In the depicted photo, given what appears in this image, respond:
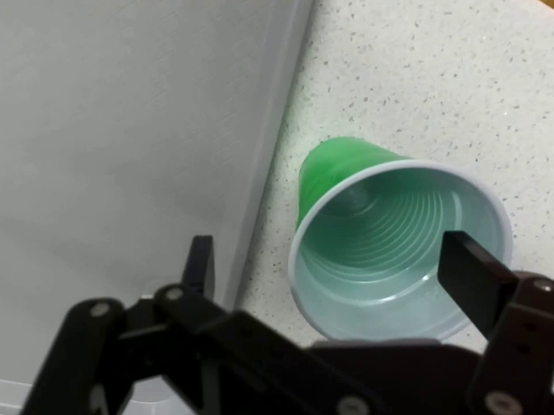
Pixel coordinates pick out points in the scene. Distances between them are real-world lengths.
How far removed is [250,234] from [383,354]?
0.646 feet

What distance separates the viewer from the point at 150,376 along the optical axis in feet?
0.380

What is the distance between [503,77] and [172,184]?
21.5cm

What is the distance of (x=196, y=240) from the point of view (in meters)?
0.151

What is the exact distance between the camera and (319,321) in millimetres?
190

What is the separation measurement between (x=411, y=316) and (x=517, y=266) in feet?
0.498

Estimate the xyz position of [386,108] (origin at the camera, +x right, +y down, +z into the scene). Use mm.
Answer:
(67, -61, 266)

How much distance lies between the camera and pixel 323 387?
0.247ft

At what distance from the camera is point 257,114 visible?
260mm

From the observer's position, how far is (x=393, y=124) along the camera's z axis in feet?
0.888

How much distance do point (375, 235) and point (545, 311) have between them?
147 millimetres

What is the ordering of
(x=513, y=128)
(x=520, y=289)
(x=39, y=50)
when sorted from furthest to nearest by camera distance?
(x=513, y=128) → (x=39, y=50) → (x=520, y=289)

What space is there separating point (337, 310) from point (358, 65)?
0.474 ft

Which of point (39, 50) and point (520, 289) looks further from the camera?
point (39, 50)

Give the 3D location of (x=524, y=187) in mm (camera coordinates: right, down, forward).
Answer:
(162, -13, 291)

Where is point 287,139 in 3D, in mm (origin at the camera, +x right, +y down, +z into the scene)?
(6, -43, 270)

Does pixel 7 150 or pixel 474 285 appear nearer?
pixel 474 285

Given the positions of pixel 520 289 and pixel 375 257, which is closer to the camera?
pixel 520 289

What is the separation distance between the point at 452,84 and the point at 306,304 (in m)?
0.168

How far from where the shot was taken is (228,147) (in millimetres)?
268

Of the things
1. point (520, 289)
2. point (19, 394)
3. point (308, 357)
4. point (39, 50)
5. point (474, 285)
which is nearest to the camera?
point (308, 357)

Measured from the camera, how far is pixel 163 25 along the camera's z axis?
24.3cm

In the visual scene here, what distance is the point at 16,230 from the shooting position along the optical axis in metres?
0.283
